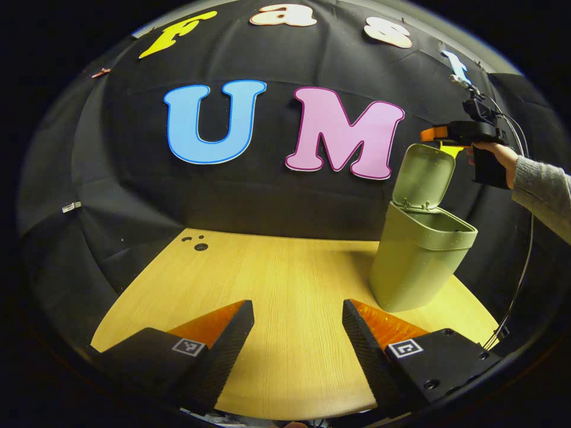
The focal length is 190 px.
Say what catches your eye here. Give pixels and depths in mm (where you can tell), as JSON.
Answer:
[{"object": "wooden table", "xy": [282, 279], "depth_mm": 525}, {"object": "green desktop bin", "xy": [419, 262], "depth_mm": 312}, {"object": "cable", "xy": [520, 279]}]

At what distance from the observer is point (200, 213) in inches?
26.08

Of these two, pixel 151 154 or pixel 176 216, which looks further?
pixel 176 216

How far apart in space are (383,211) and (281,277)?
45.1 centimetres

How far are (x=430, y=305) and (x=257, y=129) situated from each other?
77.7 cm

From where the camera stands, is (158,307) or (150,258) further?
(150,258)

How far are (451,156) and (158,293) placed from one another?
0.920 m

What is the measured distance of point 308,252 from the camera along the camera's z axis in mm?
675

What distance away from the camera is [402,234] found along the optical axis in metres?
0.359

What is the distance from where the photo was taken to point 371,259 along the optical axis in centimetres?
63.7

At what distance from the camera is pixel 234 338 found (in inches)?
3.63

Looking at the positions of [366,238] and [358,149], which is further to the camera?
[366,238]

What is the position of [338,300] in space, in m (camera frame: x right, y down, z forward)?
(0.138, 0.262, 0.446)

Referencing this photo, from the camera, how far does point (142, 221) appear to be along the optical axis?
24.39 inches

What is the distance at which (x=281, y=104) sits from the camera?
0.445 meters

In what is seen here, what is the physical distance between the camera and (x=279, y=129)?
48.6cm

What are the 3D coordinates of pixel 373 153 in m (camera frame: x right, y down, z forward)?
(0.267, -0.216, 0.515)

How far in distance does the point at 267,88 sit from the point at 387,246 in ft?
1.905
